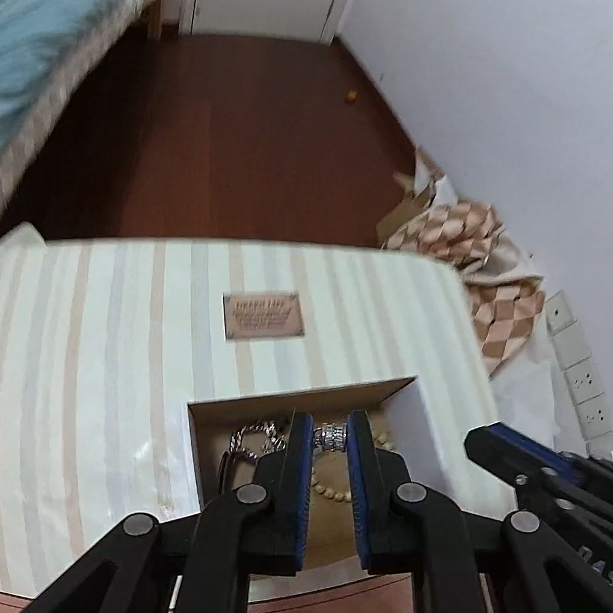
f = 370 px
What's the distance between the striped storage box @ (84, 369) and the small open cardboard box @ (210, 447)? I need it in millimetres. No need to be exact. 135 millimetres
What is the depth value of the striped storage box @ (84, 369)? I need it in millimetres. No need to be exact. 276 millimetres
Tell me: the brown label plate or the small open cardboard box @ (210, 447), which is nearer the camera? the small open cardboard box
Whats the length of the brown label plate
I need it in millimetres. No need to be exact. 76 millimetres
